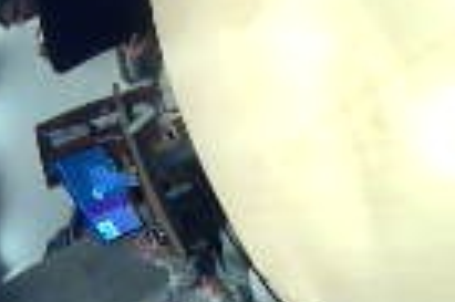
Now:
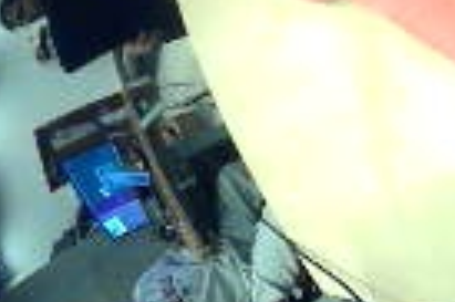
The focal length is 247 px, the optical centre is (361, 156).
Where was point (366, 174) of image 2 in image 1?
[336, 229]
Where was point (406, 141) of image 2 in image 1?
[389, 195]
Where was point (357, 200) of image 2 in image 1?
[326, 257]
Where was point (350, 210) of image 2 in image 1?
[319, 265]
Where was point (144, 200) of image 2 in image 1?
[136, 205]
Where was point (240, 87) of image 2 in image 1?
[200, 101]
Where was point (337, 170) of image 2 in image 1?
[301, 217]
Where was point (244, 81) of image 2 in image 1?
[202, 94]
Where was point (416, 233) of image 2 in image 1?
out of view
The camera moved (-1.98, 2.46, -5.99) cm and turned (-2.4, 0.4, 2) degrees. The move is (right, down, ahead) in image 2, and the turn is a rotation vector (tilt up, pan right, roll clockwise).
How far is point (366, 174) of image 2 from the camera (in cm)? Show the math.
Match in image 1: (336, 229)
Lens distortion: small
Without the rotation = (336, 229) rotated by (2.4, -0.4, -2) degrees = (337, 219)
Parallax in y = 219 - 174 = 45 px
Pixels from centre = 219 - 156 = 63 px
Depth = (focal length · move down - pixels from centre · move ahead) / parallax = (247 · 2.46 - 63 · (-5.99)) / 45 = (607.62 - (-377.37)) / 45 = 984.99 / 45 = 21.9 cm
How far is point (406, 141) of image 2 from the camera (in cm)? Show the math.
Match in image 1: (389, 195)
Lens distortion: small
Without the rotation = (389, 195) rotated by (2.4, -0.4, -2) degrees = (388, 183)
Parallax in y = 183 - 141 = 42 px
Pixels from centre = 183 - 156 = 27 px
Depth = (focal length · move down - pixels from centre · move ahead) / parallax = (247 · 2.46 - 27 · (-5.99)) / 42 = (607.62 - (-161.73)) / 42 = 769.35 / 42 = 18.3 cm
